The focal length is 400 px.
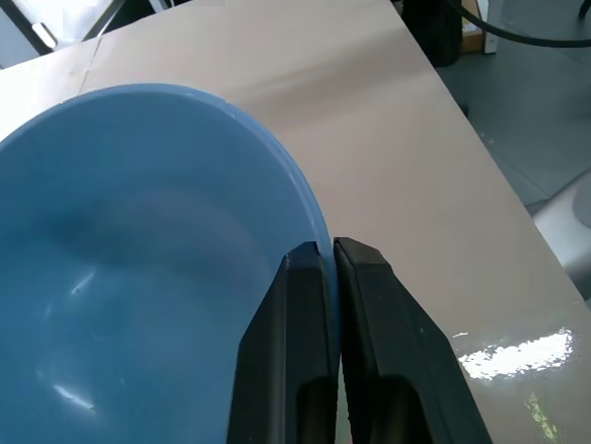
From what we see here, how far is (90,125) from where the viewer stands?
0.408 feet

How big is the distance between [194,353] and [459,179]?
187 mm

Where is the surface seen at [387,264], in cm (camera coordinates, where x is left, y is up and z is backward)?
(-1.7, -0.8, -7.9)

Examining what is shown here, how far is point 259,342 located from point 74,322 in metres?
0.110

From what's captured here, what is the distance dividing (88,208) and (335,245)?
0.096 metres

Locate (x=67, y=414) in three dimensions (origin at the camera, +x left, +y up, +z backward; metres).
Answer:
(0.077, -0.065, -0.138)

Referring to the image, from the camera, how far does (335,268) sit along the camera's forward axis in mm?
87

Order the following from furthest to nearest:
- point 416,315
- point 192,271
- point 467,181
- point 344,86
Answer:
point 344,86 → point 467,181 → point 192,271 → point 416,315

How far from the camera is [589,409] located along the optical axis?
16.8cm

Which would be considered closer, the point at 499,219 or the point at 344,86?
the point at 499,219

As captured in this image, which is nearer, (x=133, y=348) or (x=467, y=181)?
(x=133, y=348)

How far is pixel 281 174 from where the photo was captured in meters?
0.096

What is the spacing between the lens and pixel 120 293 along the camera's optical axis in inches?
5.80

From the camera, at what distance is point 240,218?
127 millimetres

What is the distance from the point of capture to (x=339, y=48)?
0.370 metres

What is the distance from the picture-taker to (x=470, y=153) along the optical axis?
0.259m

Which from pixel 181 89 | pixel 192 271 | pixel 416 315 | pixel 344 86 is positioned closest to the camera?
pixel 416 315

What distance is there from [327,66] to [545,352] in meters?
0.273

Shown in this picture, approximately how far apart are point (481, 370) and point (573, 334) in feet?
0.144

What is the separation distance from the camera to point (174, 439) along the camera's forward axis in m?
0.132

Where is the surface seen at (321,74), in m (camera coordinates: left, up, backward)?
(-0.023, 0.127, -0.354)

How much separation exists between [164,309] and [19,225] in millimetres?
56
